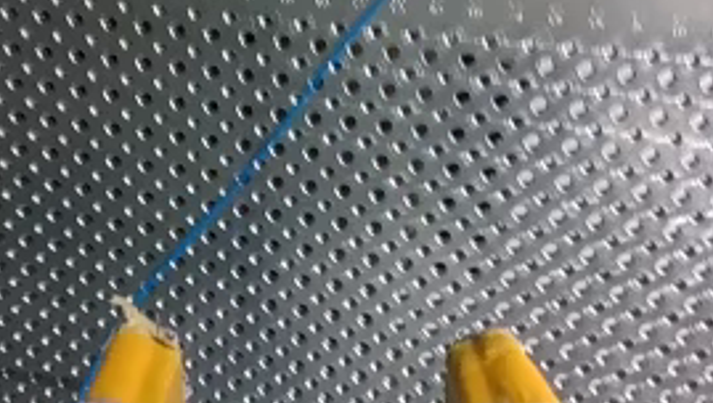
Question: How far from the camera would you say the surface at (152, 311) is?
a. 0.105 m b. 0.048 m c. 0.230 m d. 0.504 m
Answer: d. 0.504 m

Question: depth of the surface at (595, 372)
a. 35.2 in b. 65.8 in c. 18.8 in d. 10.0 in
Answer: c. 18.8 in

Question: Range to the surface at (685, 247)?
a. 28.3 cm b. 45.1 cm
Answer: b. 45.1 cm

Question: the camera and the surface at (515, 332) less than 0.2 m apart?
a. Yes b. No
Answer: b. No

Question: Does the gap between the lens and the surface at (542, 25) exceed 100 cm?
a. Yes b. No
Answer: b. No

